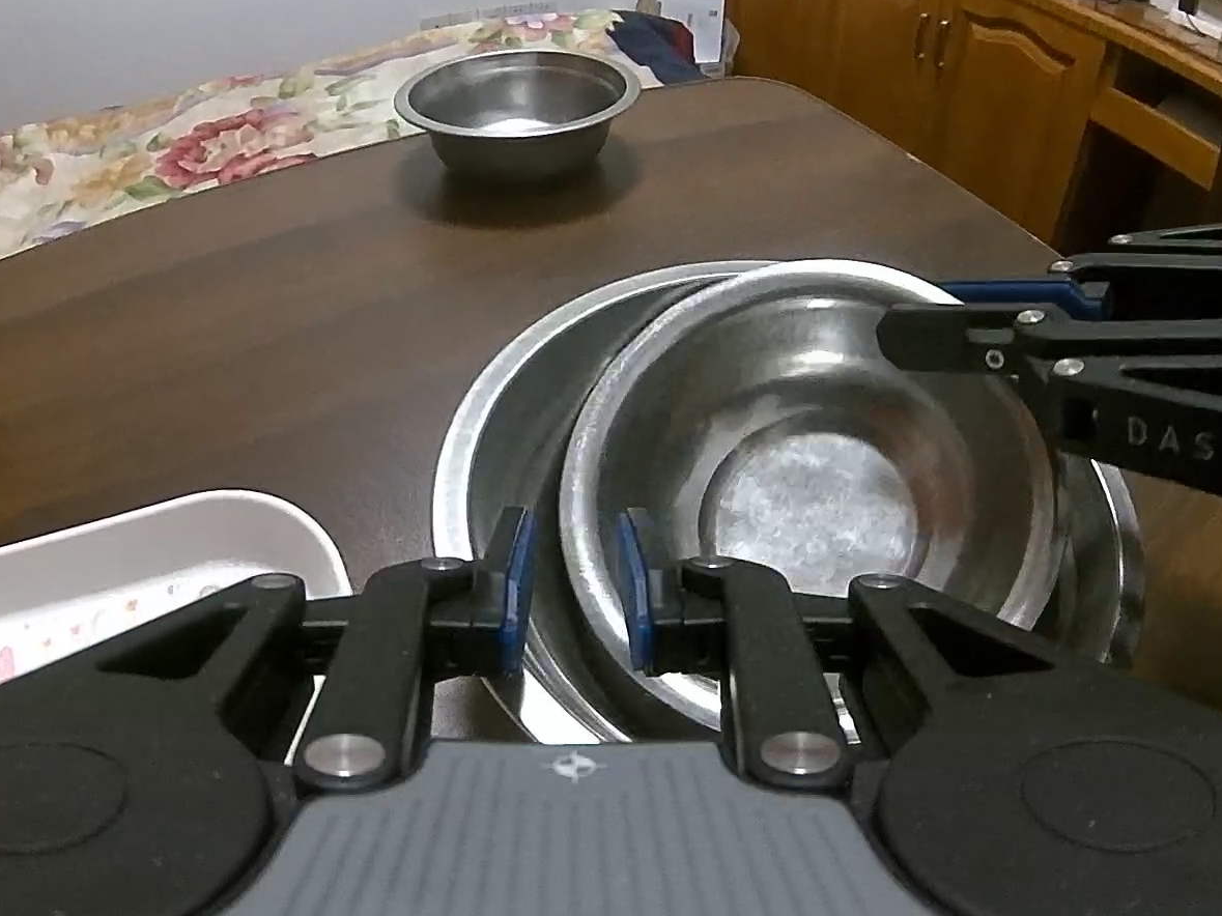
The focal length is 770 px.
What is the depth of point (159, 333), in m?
0.300
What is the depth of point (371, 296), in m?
0.319
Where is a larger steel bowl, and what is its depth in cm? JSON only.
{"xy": [758, 419], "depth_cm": 20.4}
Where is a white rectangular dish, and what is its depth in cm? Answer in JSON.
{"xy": [21, 606], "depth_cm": 17.3}
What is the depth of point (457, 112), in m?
0.425
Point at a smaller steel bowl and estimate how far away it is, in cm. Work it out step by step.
Pixel: (516, 138)
Endpoints: (400, 116), (616, 116)
Span in the image = 616 - 400 = 216 px
Physical span ≈ 10.7 cm
Depth = focal length × physical span / span in the image = 770 × 10.7 / 216 = 38.1 cm
